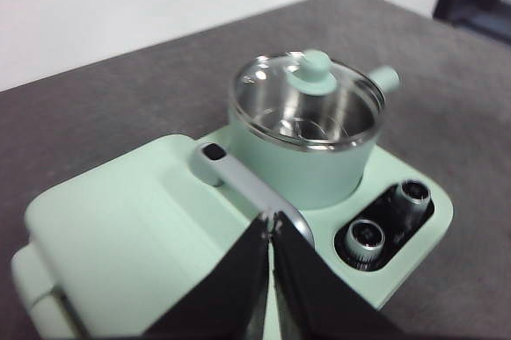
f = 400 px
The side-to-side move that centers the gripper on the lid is 34 mm right.
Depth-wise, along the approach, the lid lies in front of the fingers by 347 mm.
